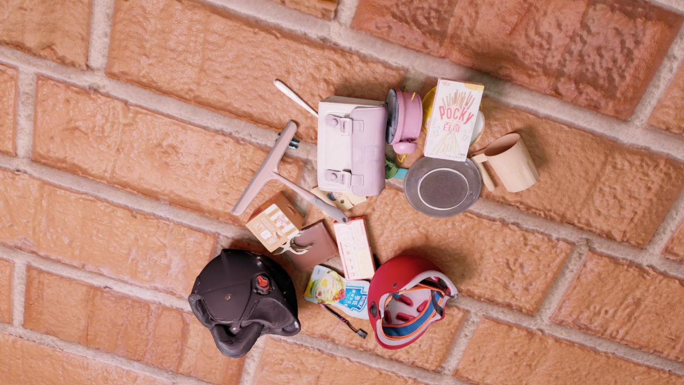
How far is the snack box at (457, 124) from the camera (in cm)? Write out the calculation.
Endpoints: (461, 81), (442, 159)
True span ~ 15.7 cm
Apparent span = sqrt((461 - 442)**2 + (159 - 81)**2) = 80 px
Focal length ~ 490 px
Distance from the camera = focal length * true span / apparent span = 490 * 15.7 / 80 = 96.2 cm
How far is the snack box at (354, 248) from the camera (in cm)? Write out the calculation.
Endpoints: (351, 218), (365, 279)
True span ~ 15.4 cm
Apparent span = sqrt((365 - 351)**2 + (279 - 218)**2) = 63 px
Distance from the camera = focal length * true span / apparent span = 490 * 15.4 / 63 = 119.8 cm
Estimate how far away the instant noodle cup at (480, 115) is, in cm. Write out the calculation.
Endpoints: (422, 107), (484, 124)
True span ~ 13.6 cm
Apparent span = sqrt((484 - 422)**2 + (124 - 107)**2) = 64 px
Distance from the camera = focal length * true span / apparent span = 490 * 13.6 / 64 = 104.1 cm
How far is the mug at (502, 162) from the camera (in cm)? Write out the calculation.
Endpoints: (496, 139), (523, 190)
True span ~ 12.9 cm
Apparent span = sqrt((523 - 496)**2 + (190 - 139)**2) = 58 px
Distance from the camera = focal length * true span / apparent span = 490 * 12.9 / 58 = 109.0 cm
